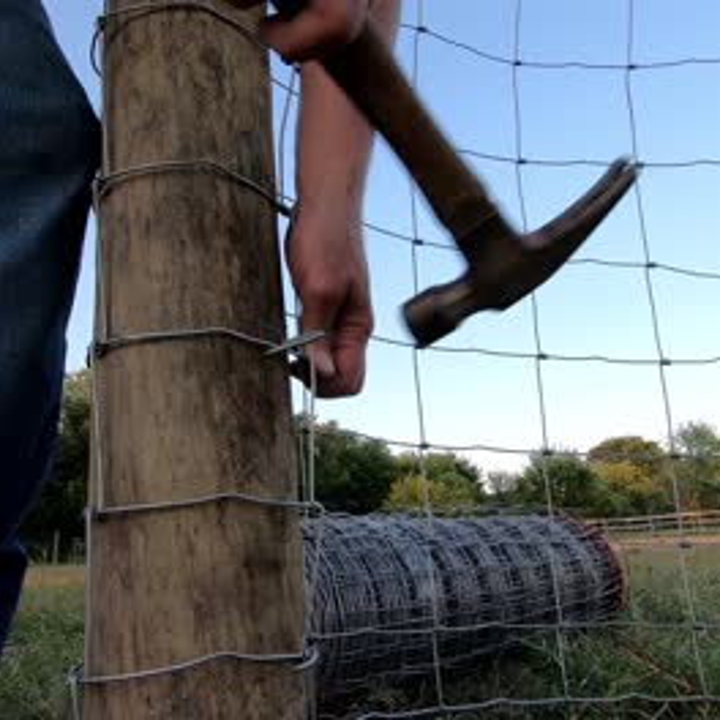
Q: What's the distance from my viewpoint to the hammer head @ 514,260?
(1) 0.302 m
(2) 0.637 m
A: 2
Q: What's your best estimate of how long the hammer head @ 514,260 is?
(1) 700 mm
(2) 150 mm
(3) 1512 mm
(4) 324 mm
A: 2
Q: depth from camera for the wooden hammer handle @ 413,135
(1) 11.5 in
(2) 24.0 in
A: 2
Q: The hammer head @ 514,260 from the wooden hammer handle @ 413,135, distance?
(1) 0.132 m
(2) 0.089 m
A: 2
